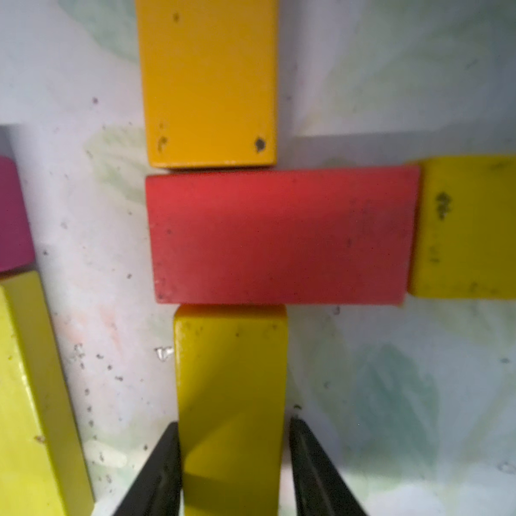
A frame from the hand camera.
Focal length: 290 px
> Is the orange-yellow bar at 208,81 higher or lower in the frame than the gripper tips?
higher
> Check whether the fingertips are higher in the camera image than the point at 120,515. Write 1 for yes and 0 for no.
1
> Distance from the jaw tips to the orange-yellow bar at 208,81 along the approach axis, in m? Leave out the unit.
0.008
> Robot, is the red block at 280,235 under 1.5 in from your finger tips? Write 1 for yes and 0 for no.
0
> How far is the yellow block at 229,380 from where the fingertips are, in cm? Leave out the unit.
3.0
